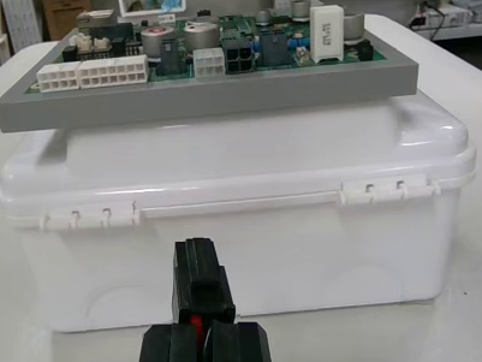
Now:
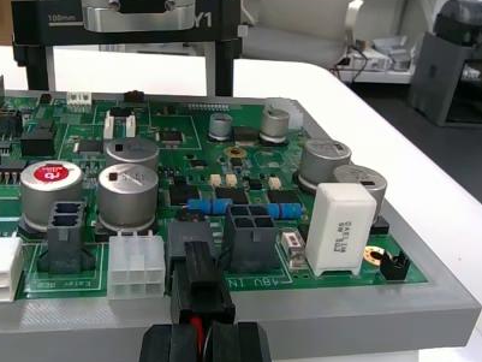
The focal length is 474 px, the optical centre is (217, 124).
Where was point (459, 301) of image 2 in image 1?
[404, 63]
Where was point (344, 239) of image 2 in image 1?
[328, 36]
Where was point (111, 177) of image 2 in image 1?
[190, 27]
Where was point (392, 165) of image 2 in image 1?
[444, 81]
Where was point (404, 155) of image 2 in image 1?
[457, 72]
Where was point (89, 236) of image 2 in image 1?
[183, 63]
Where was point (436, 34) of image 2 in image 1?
out of view
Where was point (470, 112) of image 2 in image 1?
out of view
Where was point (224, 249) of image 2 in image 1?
[260, 56]
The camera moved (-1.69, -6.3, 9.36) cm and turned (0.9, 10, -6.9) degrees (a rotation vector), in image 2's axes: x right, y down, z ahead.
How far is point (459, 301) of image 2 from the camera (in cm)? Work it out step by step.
Same point in image 1: (404, 63)
Lens distortion: small
With the camera's turn undone = (404, 63) rotated by (-0.9, -10, 6.9) degrees = (319, 90)
Parallax in y = 90 - 301 = -211 px
Pixels from centre = 90 - 124 = -34 px
Depth = (focal length * move down - pixels from centre * move ahead) / parallax = (474 * (-6.3) - (-34) * 9.36) / (-211) = (-2986.2 - (-318.24)) / (-211) = -2667.96 / (-211) = 12.6 cm
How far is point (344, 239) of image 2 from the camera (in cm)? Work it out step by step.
Same point in image 1: (328, 36)
Lens distortion: small
With the camera's turn undone = (328, 36) rotated by (-0.9, -10, 6.9) degrees = (252, 55)
Parallax in y = 55 - 239 = -184 px
Pixels from centre = 55 - 124 = -69 px
Depth = (focal length * move down - pixels from centre * move ahead) / parallax = (474 * (-6.3) - (-69) * 9.36) / (-184) = (-2986.2 - (-645.84)) / (-184) = -2340.36 / (-184) = 12.7 cm
